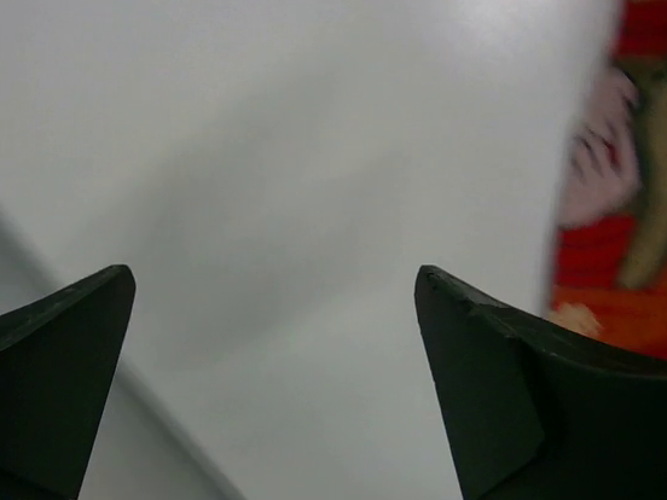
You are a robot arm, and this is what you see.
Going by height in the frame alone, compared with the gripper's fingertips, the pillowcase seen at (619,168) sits higher.
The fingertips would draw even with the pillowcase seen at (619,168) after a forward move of 10 cm.
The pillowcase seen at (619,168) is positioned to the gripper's right.
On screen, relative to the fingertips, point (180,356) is lower.
